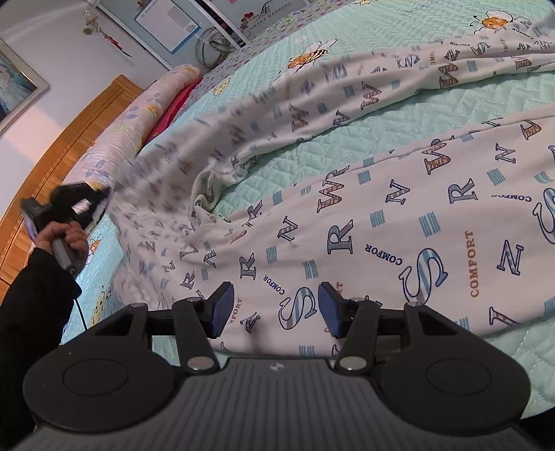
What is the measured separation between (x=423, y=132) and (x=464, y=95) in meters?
0.063

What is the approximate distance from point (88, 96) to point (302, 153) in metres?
2.043

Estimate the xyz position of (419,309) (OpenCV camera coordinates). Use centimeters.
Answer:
(5.0, 2.9, 7.9)

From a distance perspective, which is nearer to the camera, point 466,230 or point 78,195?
point 466,230

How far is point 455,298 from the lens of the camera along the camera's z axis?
0.330ft

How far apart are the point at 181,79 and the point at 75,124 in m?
0.741

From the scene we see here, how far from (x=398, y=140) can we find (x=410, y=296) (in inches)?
5.19

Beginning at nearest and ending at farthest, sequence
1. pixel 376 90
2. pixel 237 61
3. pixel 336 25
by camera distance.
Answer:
pixel 376 90
pixel 336 25
pixel 237 61

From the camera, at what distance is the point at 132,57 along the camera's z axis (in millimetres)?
1781

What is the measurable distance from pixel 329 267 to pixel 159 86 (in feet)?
5.059

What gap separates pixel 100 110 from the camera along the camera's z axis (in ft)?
4.224

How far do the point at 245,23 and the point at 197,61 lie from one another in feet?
2.071

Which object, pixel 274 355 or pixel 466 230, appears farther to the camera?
pixel 274 355

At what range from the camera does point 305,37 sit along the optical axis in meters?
0.569

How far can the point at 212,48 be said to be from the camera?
2010 mm

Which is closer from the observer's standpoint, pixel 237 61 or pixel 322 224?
pixel 322 224

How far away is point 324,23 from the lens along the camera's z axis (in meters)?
0.558

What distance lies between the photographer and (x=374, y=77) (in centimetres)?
22.1

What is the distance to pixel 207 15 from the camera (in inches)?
67.55

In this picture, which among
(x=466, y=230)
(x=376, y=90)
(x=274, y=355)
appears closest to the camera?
(x=466, y=230)

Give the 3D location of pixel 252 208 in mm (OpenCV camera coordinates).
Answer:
(-26, -18, 251)

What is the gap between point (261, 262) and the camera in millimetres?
205

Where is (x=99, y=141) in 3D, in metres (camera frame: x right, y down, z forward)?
(-0.817, -0.391, 0.915)
